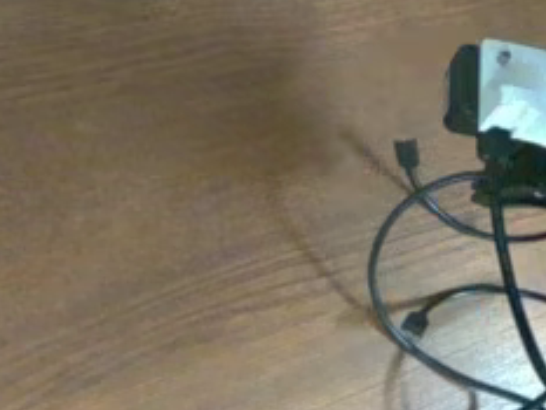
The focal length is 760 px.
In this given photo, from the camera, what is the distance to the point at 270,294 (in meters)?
0.51

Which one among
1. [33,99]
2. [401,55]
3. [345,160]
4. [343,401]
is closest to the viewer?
[33,99]

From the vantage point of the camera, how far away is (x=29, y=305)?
17.86 inches

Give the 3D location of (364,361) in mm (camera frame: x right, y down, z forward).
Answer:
(63, 105, 519)

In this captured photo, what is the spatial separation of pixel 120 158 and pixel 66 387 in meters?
0.14

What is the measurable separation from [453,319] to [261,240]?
15.6cm

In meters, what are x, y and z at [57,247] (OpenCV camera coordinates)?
(-0.127, 0.024, 0.465)

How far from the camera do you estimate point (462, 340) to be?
0.55 meters

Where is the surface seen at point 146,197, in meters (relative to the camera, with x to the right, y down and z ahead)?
(-0.079, -0.005, 0.489)

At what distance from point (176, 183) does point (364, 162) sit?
13.9cm

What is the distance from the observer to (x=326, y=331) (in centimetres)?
51.4

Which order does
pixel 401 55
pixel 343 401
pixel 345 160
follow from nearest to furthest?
pixel 343 401
pixel 345 160
pixel 401 55

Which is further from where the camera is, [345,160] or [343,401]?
[345,160]

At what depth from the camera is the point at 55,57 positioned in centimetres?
48.5

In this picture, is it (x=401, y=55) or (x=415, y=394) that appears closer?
(x=415, y=394)

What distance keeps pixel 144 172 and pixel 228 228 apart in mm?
65

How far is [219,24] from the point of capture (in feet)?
1.74

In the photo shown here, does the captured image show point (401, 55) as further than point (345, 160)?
Yes

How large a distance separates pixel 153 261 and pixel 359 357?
15.3 cm

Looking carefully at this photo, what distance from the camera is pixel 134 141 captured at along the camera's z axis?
0.49 metres

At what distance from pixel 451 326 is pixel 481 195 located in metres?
0.13

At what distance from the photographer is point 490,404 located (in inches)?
21.57

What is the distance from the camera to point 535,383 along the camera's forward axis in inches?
22.21
